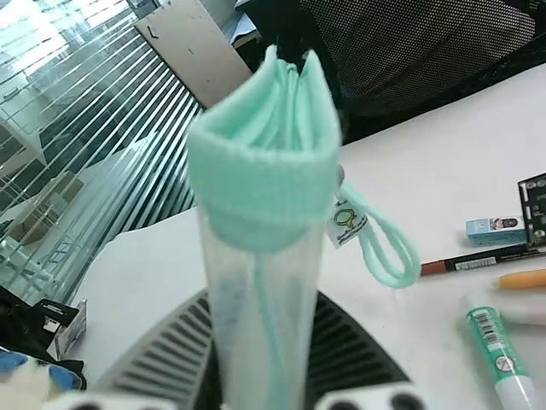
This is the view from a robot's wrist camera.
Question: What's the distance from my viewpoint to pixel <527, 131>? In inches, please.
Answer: roughly 14.7 inches

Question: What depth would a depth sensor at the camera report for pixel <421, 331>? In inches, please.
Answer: roughly 11.2 inches

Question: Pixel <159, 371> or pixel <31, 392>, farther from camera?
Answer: pixel <31, 392>

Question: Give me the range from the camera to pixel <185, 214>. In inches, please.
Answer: roughly 24.0 inches

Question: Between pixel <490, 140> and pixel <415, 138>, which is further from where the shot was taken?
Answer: pixel <415, 138>

